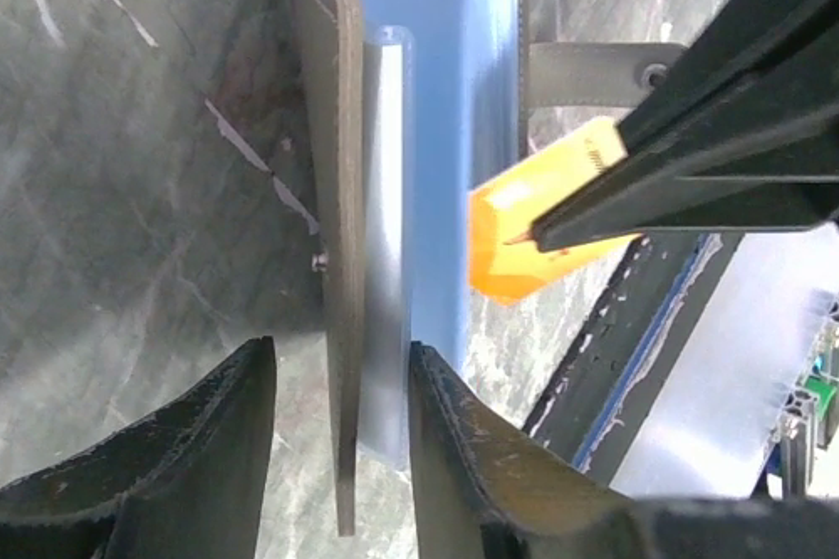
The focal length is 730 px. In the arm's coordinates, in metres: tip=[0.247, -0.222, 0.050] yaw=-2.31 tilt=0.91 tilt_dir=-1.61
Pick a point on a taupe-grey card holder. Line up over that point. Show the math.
Taupe-grey card holder: at (578, 74)
Going straight down, the gripper lands at: (221, 299)
Offset right in the picture: about 0.132 m
Offset up in the picture: about 0.048 m
Picture right, in the arm's axes = (cos(yaw), sin(yaw)) = (cos(-2.31), sin(-2.31)) = (-0.674, -0.739)
Picture up, in the arm's axes = (-sin(yaw), cos(yaw)) = (0.739, -0.674)
Move = offset right * picture right + offset up * picture up = 0.132 * (-0.674, -0.739) + 0.048 * (0.739, -0.674) = (-0.053, -0.130) m
Target = tip + move = (0.247, -0.222) + (-0.053, -0.130) = (0.194, -0.352) m
Distance to move = sqrt((-0.053)^2 + (-0.130)^2) = 0.140 m
Lined up already (within 0.02 m)? 0.140 >= 0.02, so no
